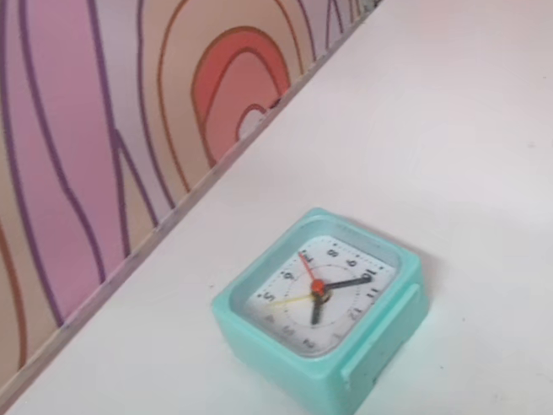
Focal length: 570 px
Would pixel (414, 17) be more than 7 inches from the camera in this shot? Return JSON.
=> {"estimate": true}
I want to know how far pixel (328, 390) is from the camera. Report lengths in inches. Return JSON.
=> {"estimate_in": 7.7}
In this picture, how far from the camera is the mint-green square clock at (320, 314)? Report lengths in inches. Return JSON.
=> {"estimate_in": 8.4}
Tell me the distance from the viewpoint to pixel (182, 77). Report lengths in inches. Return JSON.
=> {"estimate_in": 15.5}
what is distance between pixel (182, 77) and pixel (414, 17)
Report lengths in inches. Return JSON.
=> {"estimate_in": 6.6}
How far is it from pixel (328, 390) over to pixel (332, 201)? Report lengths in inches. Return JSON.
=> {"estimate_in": 4.6}
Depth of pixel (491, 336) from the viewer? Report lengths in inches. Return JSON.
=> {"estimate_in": 8.3}
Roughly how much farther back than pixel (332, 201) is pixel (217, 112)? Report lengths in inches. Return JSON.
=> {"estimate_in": 5.0}
